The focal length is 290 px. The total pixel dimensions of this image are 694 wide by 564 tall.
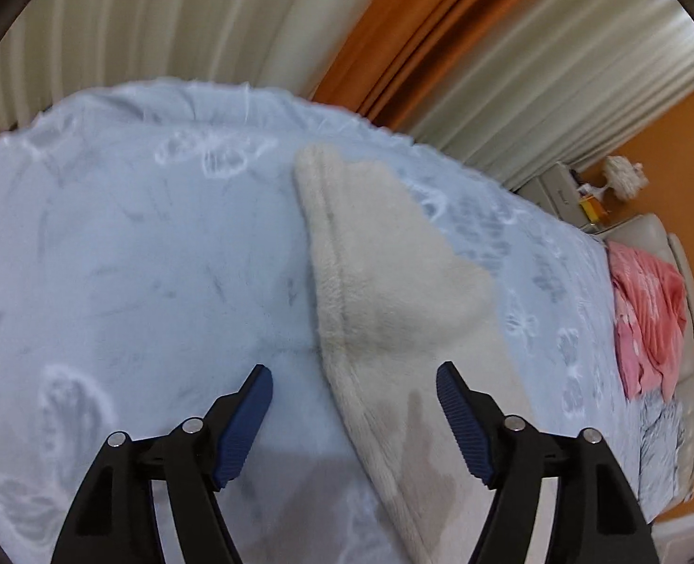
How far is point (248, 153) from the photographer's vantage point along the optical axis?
0.153 metres

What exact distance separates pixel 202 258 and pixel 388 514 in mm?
150

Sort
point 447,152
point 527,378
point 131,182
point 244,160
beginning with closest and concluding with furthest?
point 131,182
point 244,160
point 527,378
point 447,152

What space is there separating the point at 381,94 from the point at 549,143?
101.1 cm

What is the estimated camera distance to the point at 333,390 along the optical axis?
12.0 centimetres

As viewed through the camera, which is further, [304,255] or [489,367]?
[489,367]

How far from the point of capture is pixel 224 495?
0.081m

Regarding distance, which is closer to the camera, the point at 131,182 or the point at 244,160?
the point at 131,182

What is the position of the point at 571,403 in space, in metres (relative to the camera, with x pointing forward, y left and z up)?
(0.236, -0.259, -0.139)

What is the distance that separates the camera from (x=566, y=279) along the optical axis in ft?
1.159

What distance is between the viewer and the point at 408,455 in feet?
0.394

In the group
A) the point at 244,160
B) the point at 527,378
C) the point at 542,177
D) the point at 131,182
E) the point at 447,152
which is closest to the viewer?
the point at 131,182

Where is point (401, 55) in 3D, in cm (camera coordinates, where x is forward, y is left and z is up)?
(59.9, -14.5, 62.0)

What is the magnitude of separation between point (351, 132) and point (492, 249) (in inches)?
6.66

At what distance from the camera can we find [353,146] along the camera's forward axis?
203 mm

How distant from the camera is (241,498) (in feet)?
0.274

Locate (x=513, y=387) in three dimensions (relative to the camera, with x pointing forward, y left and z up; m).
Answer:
(0.171, -0.119, -0.074)

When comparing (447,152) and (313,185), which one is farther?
(447,152)

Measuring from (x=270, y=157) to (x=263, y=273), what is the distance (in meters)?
0.078

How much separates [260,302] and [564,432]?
321mm

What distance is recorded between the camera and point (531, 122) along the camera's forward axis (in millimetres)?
950

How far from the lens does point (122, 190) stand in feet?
0.351

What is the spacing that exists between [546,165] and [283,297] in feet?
5.789
